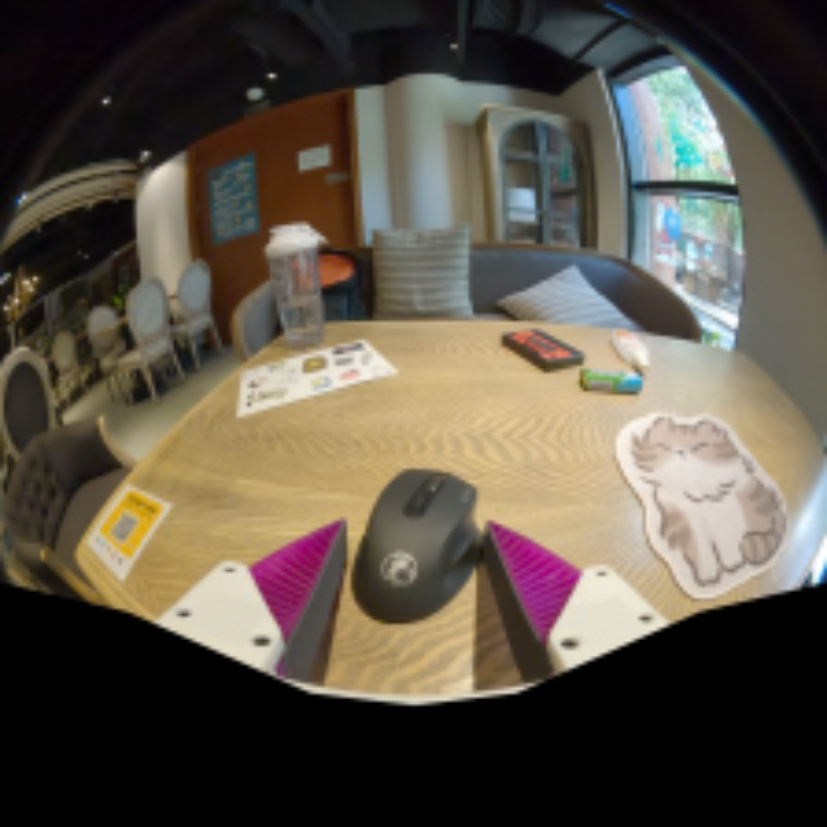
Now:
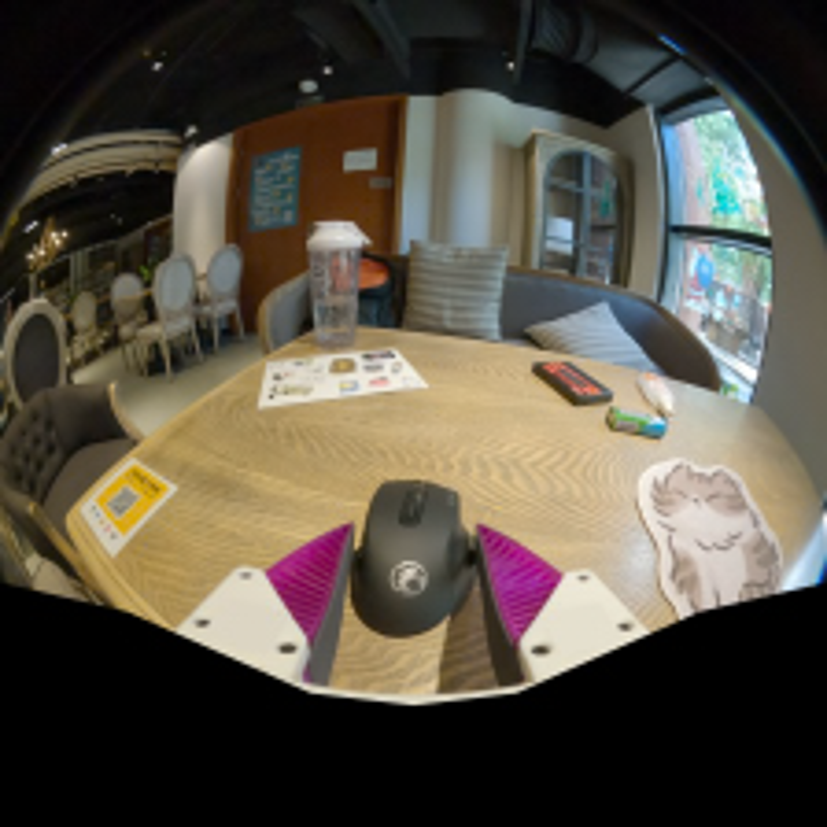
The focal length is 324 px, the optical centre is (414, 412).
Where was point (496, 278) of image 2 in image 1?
[462, 256]
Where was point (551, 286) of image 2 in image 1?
[519, 256]
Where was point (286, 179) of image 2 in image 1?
[243, 187]
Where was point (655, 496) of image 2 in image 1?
[635, 452]
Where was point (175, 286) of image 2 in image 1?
[148, 310]
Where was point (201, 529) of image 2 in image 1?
[197, 540]
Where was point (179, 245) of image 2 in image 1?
[146, 269]
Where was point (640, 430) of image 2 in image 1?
[615, 388]
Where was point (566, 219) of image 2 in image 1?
[527, 189]
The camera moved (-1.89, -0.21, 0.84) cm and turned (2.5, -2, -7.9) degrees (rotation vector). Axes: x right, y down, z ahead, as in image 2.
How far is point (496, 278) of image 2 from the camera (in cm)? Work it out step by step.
Same point in image 1: (462, 256)
Lens distortion: too large to triangulate
Depth by eye ~ 129.0 cm
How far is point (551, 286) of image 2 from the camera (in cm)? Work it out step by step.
Same point in image 1: (519, 256)
Lens distortion: too large to triangulate
Depth by eye ~ 130.2 cm
